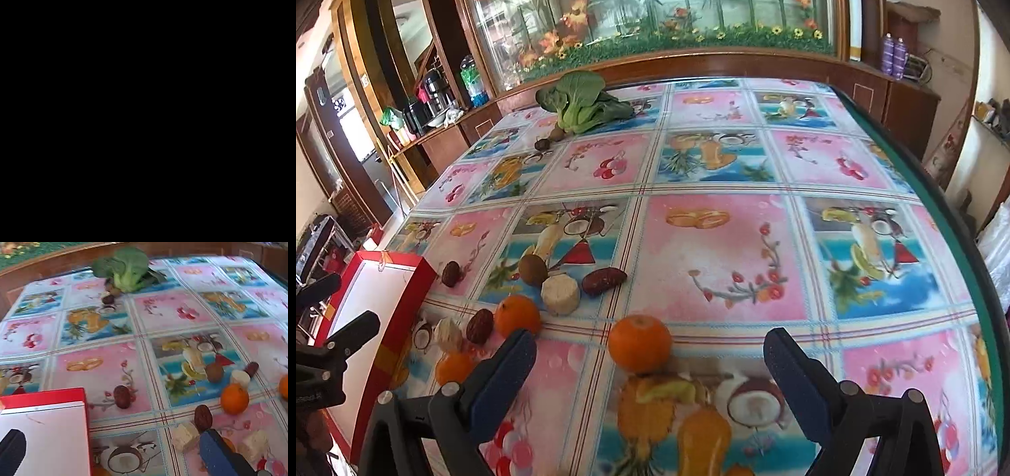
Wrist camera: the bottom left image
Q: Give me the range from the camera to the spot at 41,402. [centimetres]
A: I'd say 20.6 cm.
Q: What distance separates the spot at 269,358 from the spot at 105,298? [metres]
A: I'd say 0.315 m.
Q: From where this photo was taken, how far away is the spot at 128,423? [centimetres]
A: 20.7 cm, roughly.
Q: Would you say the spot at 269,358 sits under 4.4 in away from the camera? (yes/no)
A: no
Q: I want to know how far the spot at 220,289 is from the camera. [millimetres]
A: The depth is 438 mm.
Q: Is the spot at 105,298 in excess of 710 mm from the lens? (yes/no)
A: no
